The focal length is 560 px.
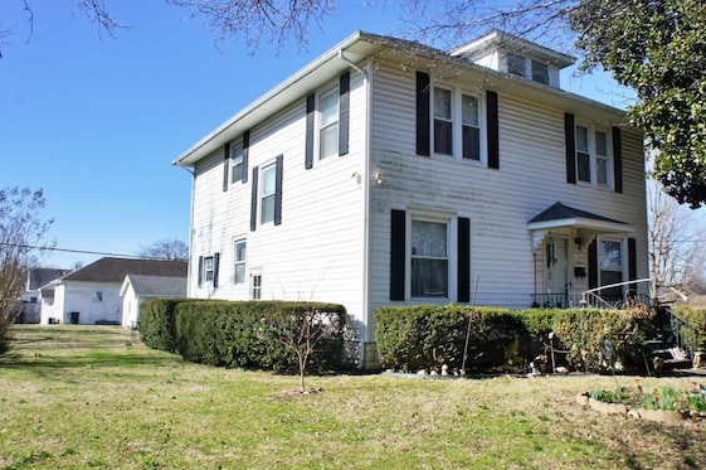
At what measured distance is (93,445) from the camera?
4.90 meters

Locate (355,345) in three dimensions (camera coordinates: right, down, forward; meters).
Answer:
(0.05, 1.95, 9.90)

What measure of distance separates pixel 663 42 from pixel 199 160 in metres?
13.4

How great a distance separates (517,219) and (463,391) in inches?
213

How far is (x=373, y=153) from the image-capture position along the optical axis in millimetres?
10139

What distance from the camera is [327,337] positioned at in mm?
9332

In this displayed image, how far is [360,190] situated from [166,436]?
5932mm

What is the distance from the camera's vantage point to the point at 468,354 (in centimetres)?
895

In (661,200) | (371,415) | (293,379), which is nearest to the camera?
(371,415)

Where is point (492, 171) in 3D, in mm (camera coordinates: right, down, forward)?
(2885, -1297, 11622)

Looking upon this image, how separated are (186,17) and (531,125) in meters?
9.21

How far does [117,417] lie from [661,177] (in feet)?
32.7

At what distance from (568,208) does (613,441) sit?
781cm

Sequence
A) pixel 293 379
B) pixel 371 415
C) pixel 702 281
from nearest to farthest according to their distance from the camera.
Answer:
pixel 371 415, pixel 293 379, pixel 702 281

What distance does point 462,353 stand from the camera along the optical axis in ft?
29.1

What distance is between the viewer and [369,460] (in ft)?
14.6

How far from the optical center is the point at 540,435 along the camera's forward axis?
5194mm

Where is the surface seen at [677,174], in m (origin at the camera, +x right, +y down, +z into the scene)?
(6.01, -1.12, 10.38)

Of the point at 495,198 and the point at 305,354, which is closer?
the point at 305,354

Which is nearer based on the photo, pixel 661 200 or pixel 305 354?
pixel 305 354

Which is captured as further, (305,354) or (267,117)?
(267,117)

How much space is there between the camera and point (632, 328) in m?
8.87

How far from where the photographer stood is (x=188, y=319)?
39.9 feet
